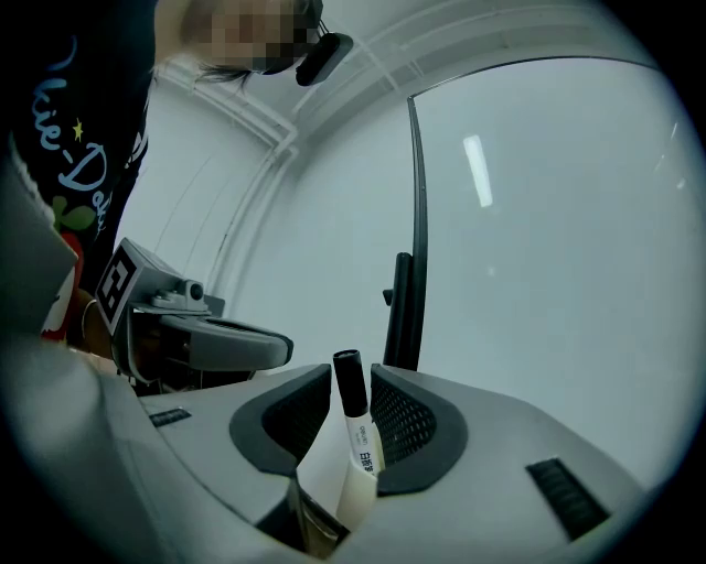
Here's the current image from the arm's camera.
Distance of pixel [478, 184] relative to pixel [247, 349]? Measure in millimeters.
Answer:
705
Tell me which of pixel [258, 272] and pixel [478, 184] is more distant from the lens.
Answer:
pixel [258, 272]
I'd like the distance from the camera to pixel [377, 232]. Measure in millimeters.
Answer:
681
